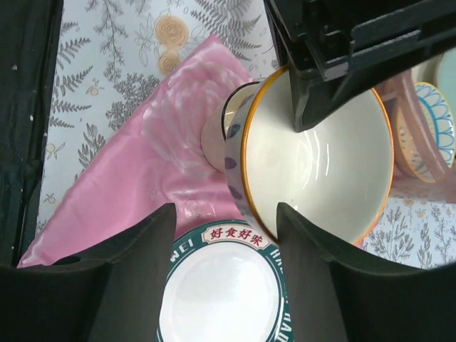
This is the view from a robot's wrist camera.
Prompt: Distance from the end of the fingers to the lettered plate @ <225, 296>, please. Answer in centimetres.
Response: 21.4 cm

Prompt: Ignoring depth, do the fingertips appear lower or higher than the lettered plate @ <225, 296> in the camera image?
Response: higher

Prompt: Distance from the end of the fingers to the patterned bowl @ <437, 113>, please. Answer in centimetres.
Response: 36.1 cm

